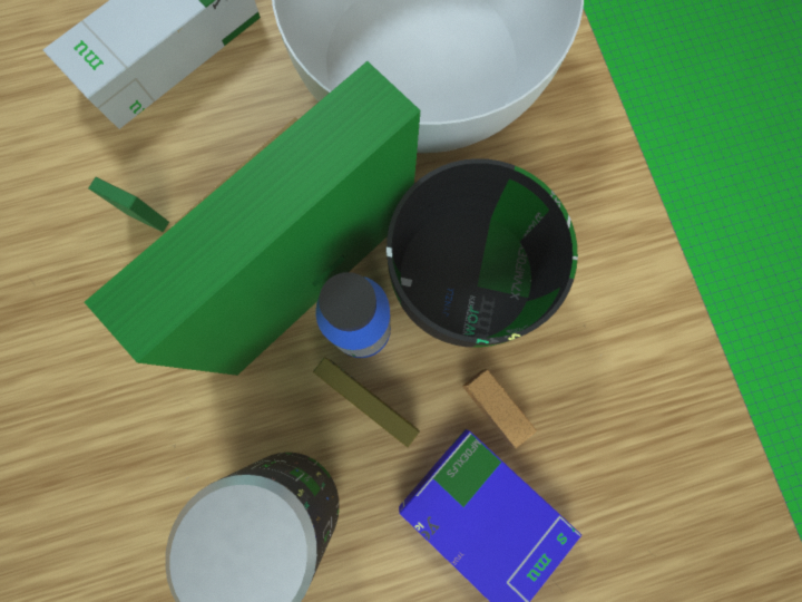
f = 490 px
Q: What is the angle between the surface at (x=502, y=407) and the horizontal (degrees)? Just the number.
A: 0
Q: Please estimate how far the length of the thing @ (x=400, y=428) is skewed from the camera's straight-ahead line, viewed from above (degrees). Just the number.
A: 56
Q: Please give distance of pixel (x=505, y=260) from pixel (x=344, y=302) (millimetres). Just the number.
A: 164
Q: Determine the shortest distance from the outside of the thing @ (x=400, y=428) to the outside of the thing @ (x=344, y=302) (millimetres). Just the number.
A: 10
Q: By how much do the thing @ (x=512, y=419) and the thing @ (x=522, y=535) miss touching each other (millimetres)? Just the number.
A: 12
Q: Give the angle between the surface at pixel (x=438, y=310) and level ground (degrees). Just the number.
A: 0
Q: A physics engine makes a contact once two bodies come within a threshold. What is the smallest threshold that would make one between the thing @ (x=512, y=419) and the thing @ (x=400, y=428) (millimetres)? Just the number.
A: 44
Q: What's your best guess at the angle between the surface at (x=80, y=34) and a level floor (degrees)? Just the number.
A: 0
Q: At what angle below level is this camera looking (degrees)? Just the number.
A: 79
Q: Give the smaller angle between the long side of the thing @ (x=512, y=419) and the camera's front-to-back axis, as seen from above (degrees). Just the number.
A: 42
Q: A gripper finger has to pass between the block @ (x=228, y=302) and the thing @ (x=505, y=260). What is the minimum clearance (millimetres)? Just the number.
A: 5
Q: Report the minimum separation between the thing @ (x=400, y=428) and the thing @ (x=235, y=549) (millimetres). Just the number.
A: 48
